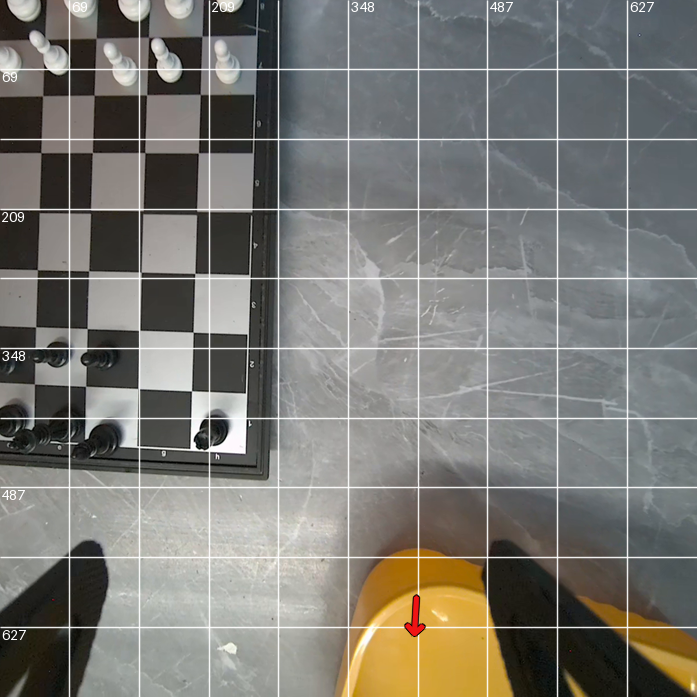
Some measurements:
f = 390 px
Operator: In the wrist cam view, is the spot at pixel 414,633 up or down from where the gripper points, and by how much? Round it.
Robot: Should be 19 cm down.
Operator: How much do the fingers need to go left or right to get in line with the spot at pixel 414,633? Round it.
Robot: 8 cm right.
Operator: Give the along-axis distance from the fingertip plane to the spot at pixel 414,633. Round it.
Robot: Approx. 9 cm.
